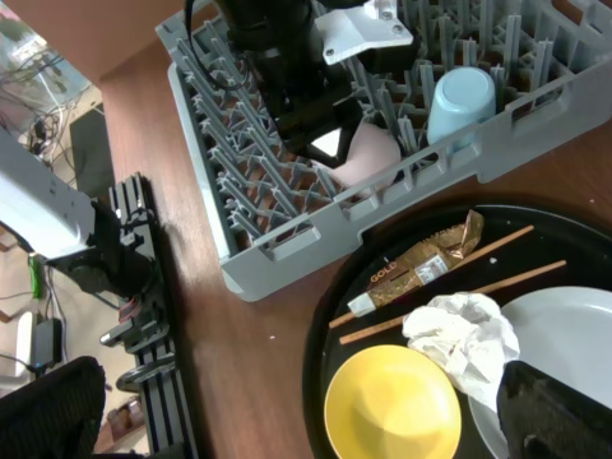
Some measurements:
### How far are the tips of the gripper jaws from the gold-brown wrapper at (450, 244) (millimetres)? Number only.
381

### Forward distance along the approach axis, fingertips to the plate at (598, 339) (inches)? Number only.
8.8

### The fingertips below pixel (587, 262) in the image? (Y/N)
Y

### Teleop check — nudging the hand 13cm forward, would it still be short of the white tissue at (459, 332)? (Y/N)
Y

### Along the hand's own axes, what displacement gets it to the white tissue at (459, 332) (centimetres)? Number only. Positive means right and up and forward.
+14.3, -16.7, +22.8

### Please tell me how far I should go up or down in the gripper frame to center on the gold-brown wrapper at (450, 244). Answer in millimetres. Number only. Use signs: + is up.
-126

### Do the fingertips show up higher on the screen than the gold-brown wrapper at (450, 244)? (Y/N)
N

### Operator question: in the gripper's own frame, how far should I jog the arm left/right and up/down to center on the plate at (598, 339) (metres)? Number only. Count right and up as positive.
+0.268, -0.172

